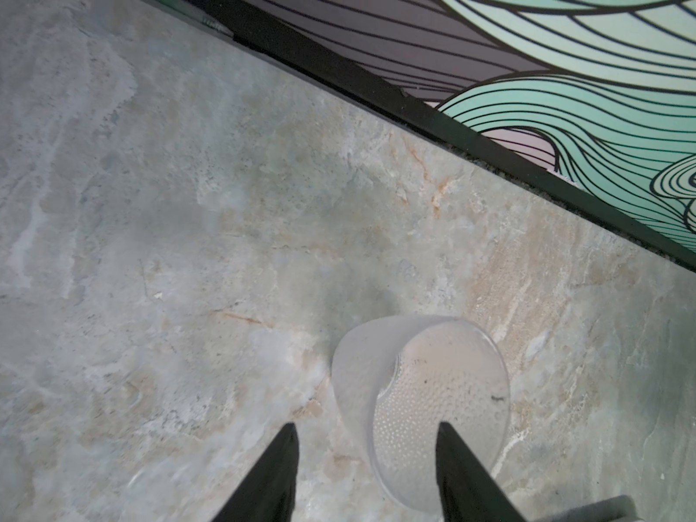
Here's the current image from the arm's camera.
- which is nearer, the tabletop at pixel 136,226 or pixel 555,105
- The tabletop at pixel 136,226.
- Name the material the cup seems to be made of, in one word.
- Plastic
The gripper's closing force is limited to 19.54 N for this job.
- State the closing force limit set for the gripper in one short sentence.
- The closing force limit is 19.54 N.
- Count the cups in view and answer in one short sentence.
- There is one cup.
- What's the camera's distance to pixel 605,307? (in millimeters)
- 297 millimeters.
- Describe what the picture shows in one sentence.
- A translucent whitish cup sits on a mottled grey and beige stone-look surface below two dark gripper fingers, with a black-edged panel of wavy teal, mint and grey-purple patterns at the top right.
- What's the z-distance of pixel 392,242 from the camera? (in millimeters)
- 203 millimeters.
